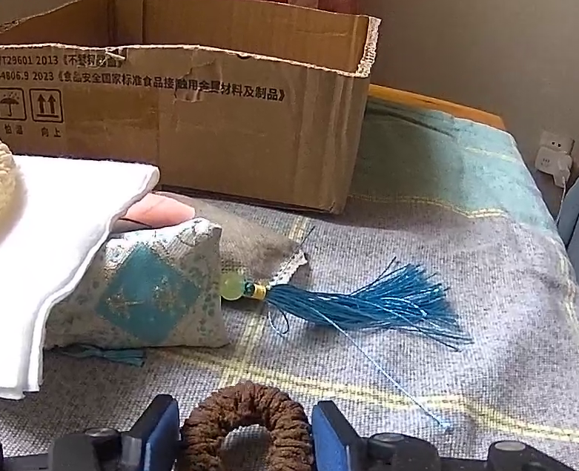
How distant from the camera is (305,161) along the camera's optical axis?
26.5 centimetres

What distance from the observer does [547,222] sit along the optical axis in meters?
0.323

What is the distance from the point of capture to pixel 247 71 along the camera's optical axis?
24.6 cm

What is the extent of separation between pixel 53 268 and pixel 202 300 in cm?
5.3

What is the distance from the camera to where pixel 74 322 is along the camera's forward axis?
17.8 cm

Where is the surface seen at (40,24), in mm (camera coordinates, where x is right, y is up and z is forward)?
(-185, 164, 368)

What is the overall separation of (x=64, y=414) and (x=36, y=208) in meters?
0.087

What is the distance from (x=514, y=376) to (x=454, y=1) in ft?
3.728

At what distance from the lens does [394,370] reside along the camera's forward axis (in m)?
0.198

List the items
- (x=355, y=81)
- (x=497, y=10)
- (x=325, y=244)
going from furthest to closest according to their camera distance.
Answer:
(x=497, y=10)
(x=325, y=244)
(x=355, y=81)

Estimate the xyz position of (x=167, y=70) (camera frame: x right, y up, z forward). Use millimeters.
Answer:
(-57, 79, 251)

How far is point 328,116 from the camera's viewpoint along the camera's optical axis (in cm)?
25.2

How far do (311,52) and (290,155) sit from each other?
240mm

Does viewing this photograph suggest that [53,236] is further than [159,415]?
Yes

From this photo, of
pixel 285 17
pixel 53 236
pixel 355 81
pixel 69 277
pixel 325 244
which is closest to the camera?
pixel 69 277

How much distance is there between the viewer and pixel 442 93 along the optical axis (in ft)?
4.060

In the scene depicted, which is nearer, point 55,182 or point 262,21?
point 55,182

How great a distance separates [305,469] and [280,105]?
167 millimetres

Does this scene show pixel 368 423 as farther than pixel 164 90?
No

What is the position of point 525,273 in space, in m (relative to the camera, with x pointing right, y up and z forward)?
(0.115, -0.017, 0.252)

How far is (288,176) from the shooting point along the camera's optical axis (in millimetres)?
272

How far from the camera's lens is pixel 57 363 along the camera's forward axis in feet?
0.591

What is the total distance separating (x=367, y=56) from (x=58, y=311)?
20.7 centimetres
